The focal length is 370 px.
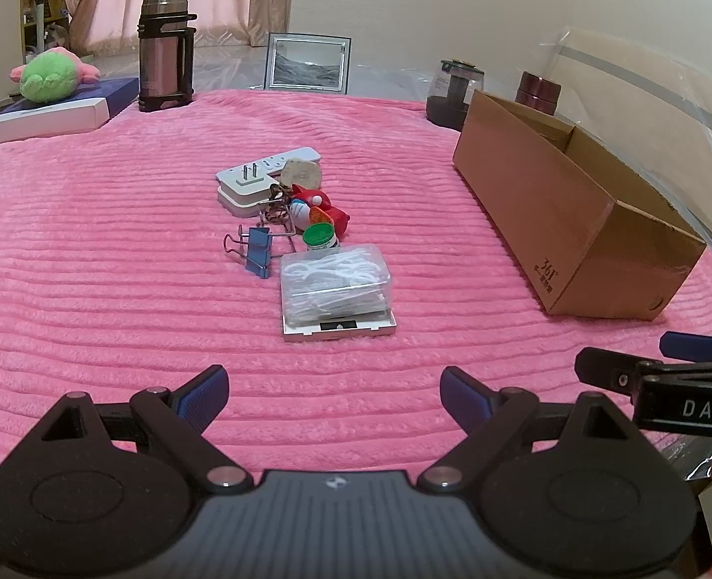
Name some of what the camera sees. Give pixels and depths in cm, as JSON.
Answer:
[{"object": "open cardboard box", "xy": [568, 223], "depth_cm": 29.9}]

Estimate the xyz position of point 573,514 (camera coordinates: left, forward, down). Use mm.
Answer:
(-37, 46, 38)

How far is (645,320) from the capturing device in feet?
1.194

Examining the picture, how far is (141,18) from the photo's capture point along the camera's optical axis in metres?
0.523

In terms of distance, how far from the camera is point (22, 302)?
0.241 metres

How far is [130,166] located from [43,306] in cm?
29.2

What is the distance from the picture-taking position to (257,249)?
1.051 ft

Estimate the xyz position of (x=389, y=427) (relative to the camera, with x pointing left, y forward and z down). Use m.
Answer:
(-0.023, 0.231, 0.090)

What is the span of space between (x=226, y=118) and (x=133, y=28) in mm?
1830

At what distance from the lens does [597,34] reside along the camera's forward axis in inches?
42.83

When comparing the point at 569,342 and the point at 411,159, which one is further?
the point at 411,159

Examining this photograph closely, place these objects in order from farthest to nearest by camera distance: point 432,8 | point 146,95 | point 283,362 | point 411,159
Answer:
point 432,8, point 146,95, point 411,159, point 283,362

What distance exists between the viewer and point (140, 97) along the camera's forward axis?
65.7 cm

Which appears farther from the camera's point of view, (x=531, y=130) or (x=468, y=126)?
(x=468, y=126)

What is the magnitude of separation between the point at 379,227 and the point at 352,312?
5.94 inches

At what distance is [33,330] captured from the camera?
0.226 m

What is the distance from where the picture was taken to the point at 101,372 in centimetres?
22.0

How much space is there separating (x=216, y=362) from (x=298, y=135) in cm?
45.6
